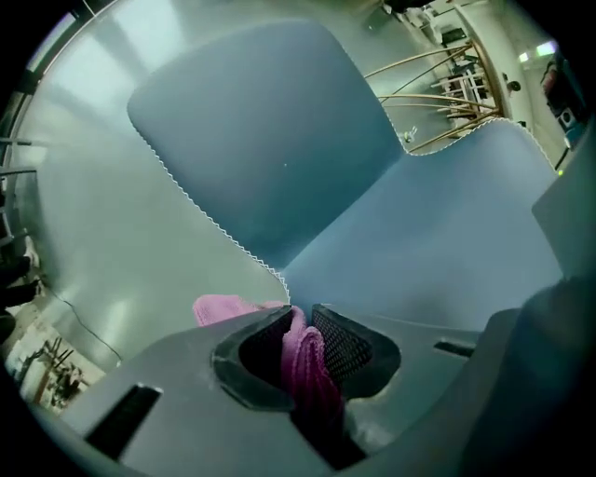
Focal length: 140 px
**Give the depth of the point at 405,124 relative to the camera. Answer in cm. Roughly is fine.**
69 cm from the camera.

